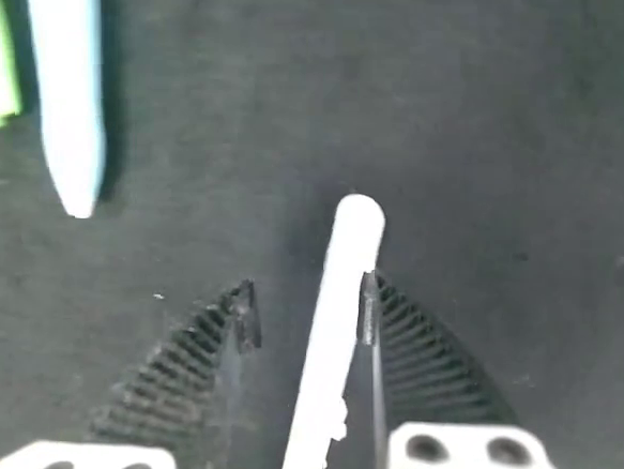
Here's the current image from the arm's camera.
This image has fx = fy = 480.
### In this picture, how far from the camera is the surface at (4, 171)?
122mm.

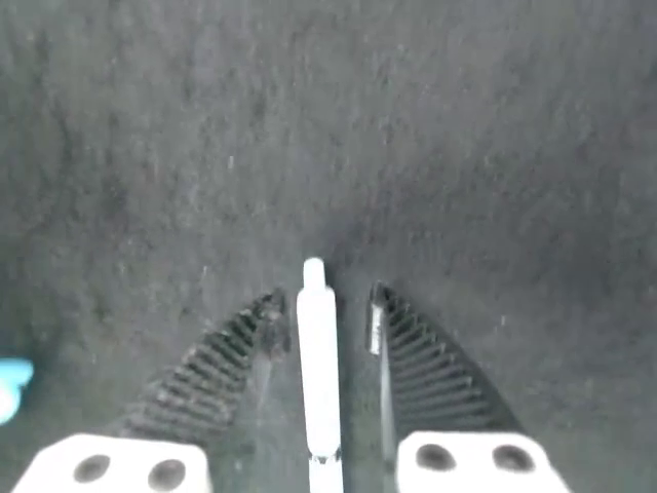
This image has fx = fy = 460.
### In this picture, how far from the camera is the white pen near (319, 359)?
128mm.

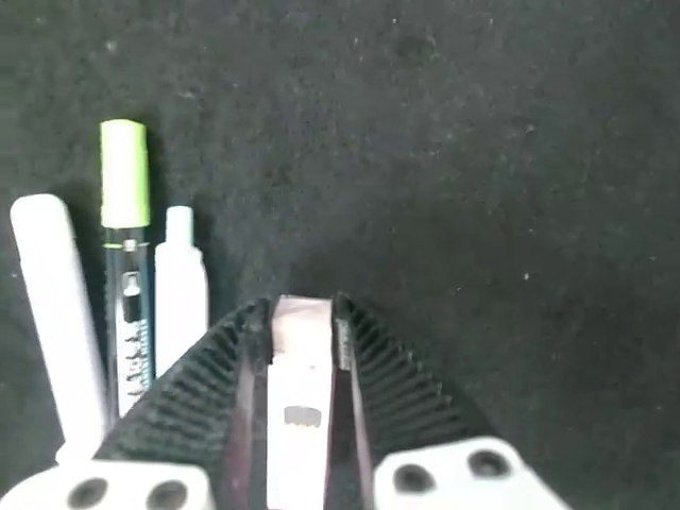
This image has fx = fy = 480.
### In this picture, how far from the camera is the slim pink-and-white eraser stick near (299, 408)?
123mm.

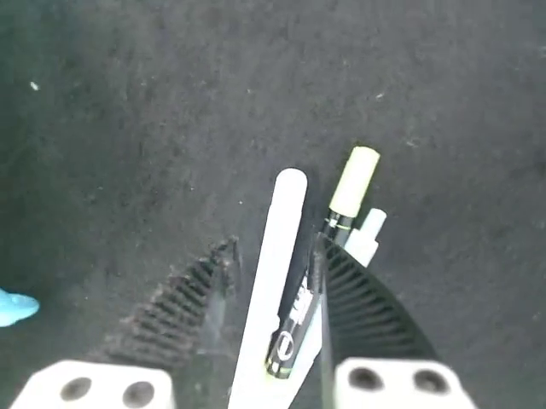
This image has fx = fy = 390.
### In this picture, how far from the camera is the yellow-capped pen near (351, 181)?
141mm.

